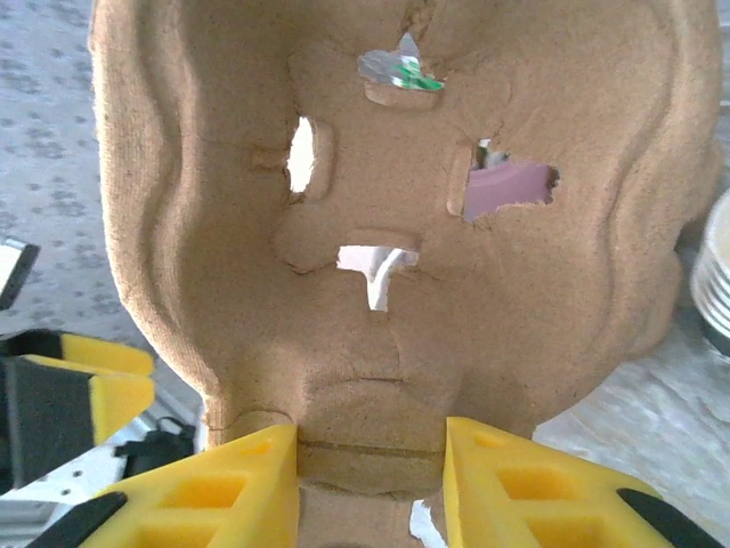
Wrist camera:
Query: At what distance from the camera does the pulp carrier near (207, 228) appear?
Result: 8.3 cm
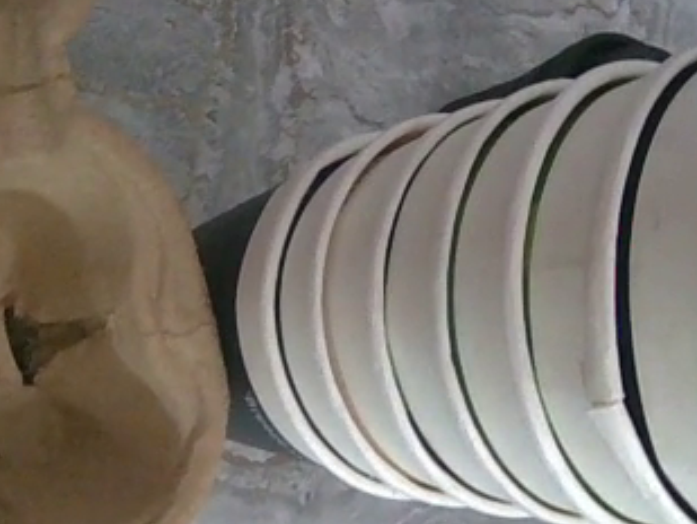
Query: At what distance from the camera does the surface at (310, 468) appear?
Result: 31.9 cm
